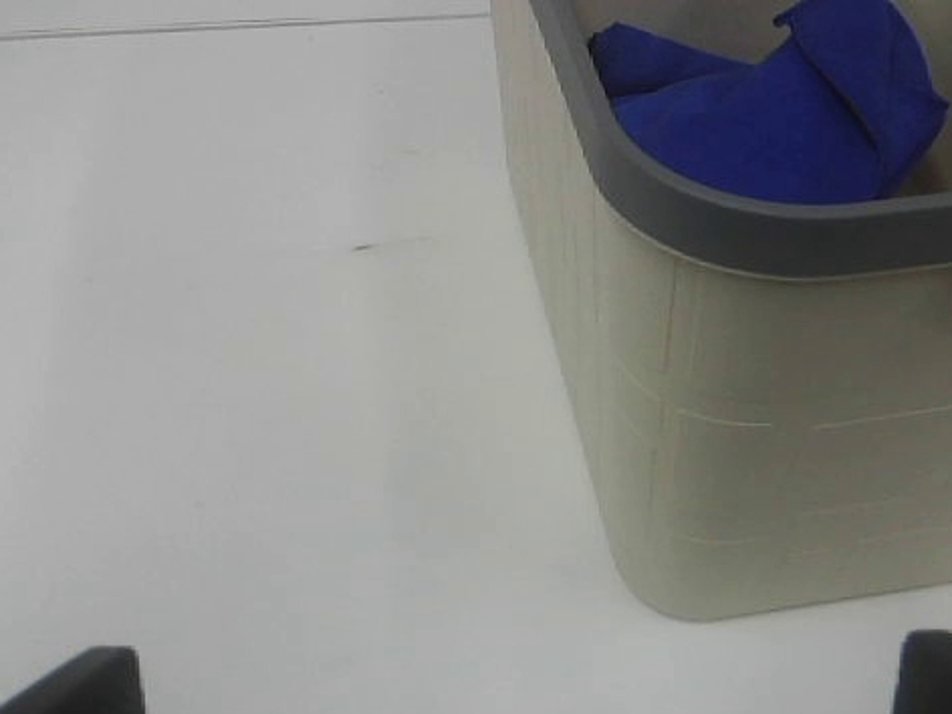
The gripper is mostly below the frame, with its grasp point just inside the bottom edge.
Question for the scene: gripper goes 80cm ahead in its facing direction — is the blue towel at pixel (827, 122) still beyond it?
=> no
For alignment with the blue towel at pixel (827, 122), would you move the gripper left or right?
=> right
